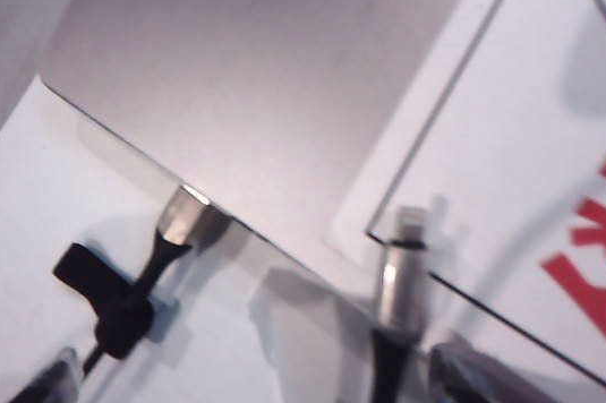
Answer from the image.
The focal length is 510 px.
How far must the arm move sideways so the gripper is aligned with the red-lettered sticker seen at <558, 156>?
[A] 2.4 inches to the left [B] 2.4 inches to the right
[B] 2.4 inches to the right

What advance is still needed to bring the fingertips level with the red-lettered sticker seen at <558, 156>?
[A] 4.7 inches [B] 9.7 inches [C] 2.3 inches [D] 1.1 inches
[D] 1.1 inches

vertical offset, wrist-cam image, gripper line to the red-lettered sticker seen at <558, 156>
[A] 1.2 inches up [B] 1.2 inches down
[A] 1.2 inches up

